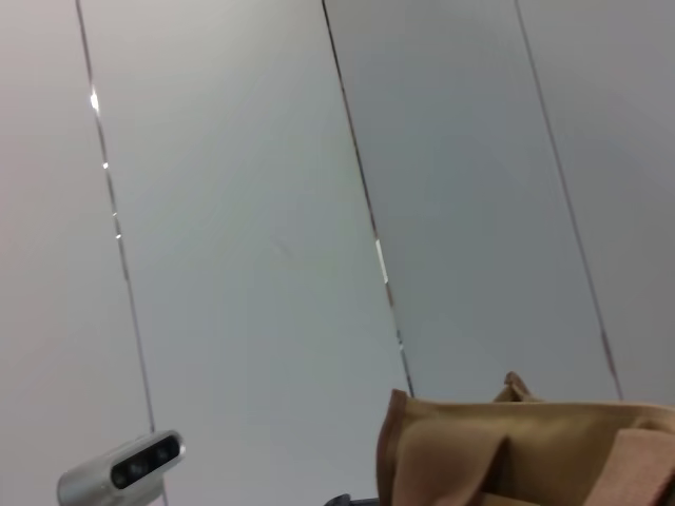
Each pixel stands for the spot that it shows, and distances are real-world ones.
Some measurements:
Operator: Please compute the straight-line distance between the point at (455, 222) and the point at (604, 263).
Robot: The point at (455, 222) and the point at (604, 263) are 23.9 cm apart.
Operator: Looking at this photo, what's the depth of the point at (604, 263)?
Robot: The z-distance from the camera to the point at (604, 263) is 69.0 cm.
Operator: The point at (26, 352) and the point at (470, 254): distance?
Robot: The straight-line distance between the point at (26, 352) and the point at (470, 254) is 58.1 cm.
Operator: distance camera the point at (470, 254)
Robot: Looking through the camera, the point at (470, 254) is about 86.9 cm away.
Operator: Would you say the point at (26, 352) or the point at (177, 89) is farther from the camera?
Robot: Comparing the point at (177, 89) and the point at (26, 352), the more distant object is the point at (177, 89).
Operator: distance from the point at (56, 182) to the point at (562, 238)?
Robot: The real-world distance between the point at (56, 182) and the point at (562, 238) is approximately 64.0 cm.
